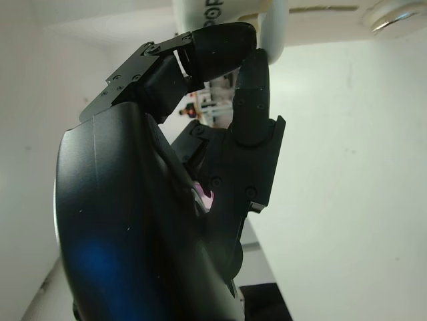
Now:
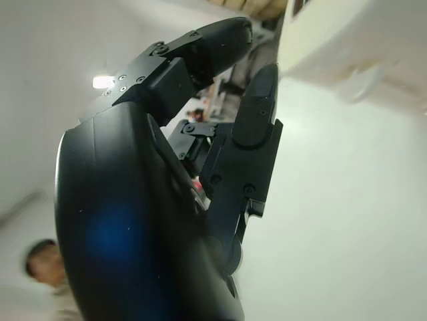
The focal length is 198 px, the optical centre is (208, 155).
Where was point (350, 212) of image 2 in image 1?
[350, 171]
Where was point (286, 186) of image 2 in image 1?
[283, 160]
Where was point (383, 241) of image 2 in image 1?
[396, 197]
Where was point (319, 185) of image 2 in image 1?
[312, 150]
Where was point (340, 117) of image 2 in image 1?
[305, 68]
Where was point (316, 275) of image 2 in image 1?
[341, 248]
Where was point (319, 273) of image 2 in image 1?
[344, 246]
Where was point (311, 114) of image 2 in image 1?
[278, 76]
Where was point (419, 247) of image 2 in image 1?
out of view
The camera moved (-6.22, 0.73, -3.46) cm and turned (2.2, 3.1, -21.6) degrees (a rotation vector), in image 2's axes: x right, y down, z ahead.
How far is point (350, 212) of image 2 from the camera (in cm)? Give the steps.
In image 1: (350, 171)
Lens distortion: small
Corrected for the turn = (350, 171) rotated by (-2.2, -3.1, 21.6) degrees = (319, 226)
Parallax in x = 319 − 350 = -31 px
Pixels from centre = 319 − 208 = 111 px
Depth = (focal length × move right − pixels from centre × move ahead) / parallax = (198 × (-6.22) − 111 × (-3.46)) / (-31) = (-1231.56 − (-384.06)) / (-31) = -847.5 / (-31) = 27.3 cm
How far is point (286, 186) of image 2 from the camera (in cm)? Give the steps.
In image 1: (283, 160)
Lens distortion: small
Corrected for the turn = (283, 160) rotated by (-2.2, -3.1, 21.6) degrees = (263, 192)
Parallax in x = 263 − 286 = -23 px
Pixels from centre = 263 − 208 = 55 px
Depth = (focal length × move right − pixels from centre × move ahead) / parallax = (198 × (-6.22) − 55 × (-3.46)) / (-23) = (-1231.56 − (-190.3)) / (-23) = -1041.26 / (-23) = 45.3 cm
